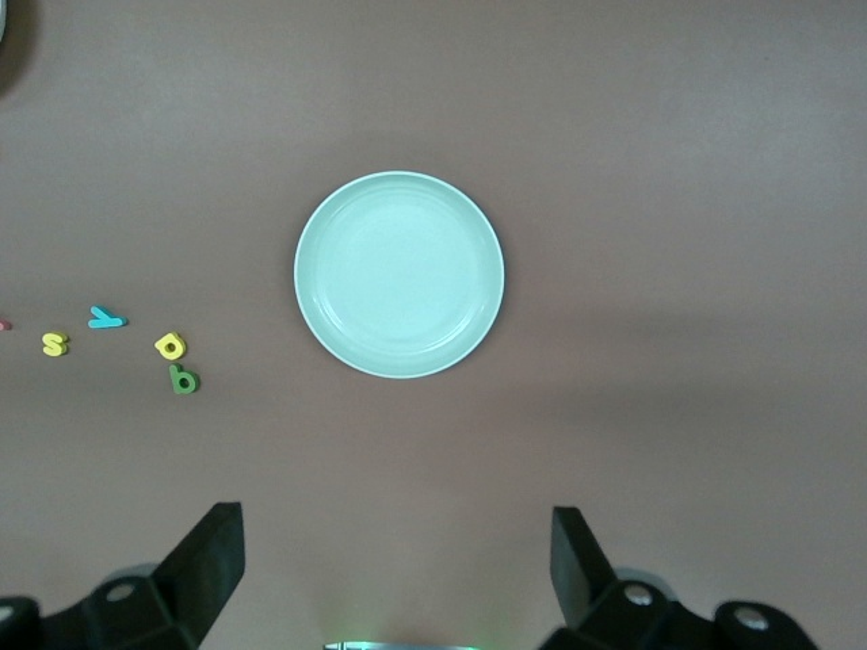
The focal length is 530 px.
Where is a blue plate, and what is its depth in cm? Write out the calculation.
Location: (401, 276)
Opposite edges: (294, 274), (503, 274)
Size in the image = 503 - 294 = 209 px
Actual size ≈ 19.8 cm
Distance from the camera = focal length * actual size / size in the image = 530 * 19.8 / 209 = 50.2 cm
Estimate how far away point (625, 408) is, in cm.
55.5
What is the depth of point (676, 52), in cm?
46.6
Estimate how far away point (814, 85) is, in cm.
47.3
